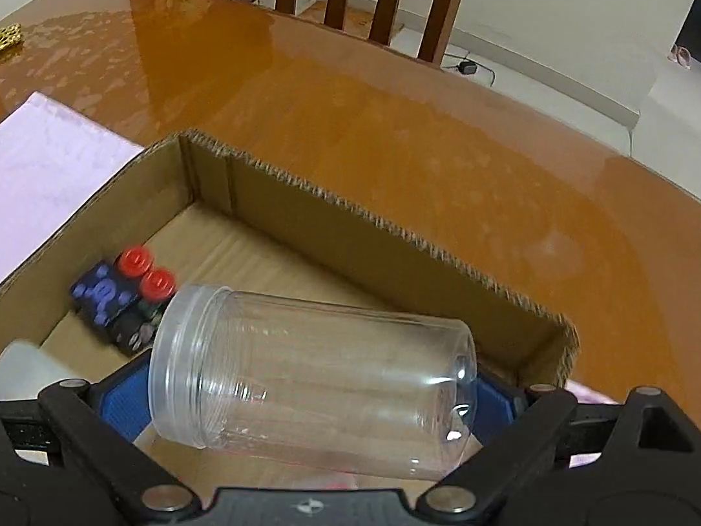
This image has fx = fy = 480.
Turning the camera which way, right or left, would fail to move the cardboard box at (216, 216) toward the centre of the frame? right
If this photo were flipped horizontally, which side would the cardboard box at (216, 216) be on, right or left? right
